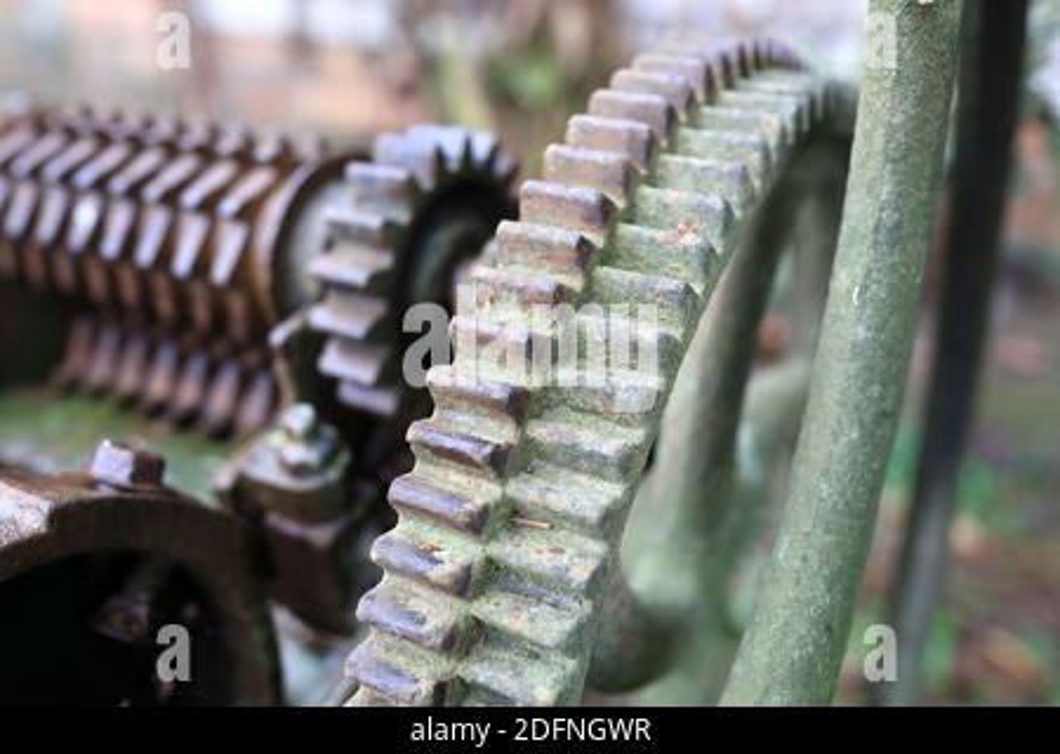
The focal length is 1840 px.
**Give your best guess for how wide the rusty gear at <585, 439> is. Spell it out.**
Eight centimetres.

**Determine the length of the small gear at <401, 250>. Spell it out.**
Fourteen centimetres.

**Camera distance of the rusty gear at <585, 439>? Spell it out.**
Sixty-eight centimetres.

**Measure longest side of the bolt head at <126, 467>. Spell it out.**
Three centimetres.

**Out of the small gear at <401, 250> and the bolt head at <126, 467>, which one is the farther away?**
The small gear.

